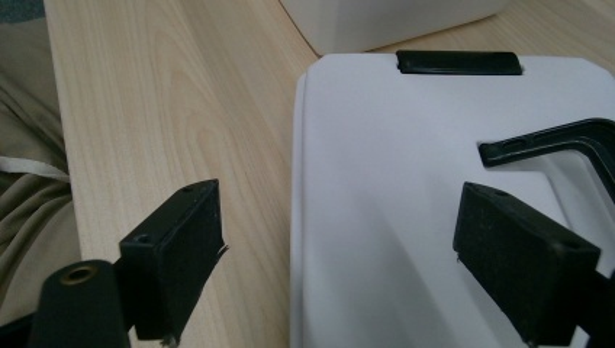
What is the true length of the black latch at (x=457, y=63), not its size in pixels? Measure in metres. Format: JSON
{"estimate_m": 0.068}
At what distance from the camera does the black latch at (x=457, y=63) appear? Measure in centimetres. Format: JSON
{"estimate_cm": 17.3}
